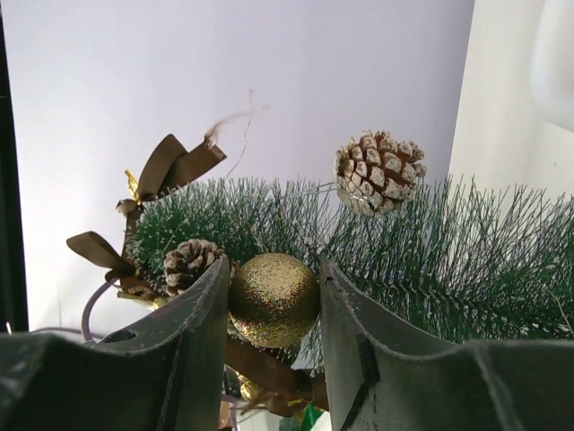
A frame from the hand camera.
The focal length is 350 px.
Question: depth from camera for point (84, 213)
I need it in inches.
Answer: 31.4

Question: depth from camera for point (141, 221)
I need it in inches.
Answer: 10.1

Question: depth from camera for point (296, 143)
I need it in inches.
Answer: 27.8

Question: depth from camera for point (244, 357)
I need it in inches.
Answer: 7.5

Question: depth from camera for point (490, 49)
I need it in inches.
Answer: 18.5

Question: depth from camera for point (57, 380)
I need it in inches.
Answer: 1.3

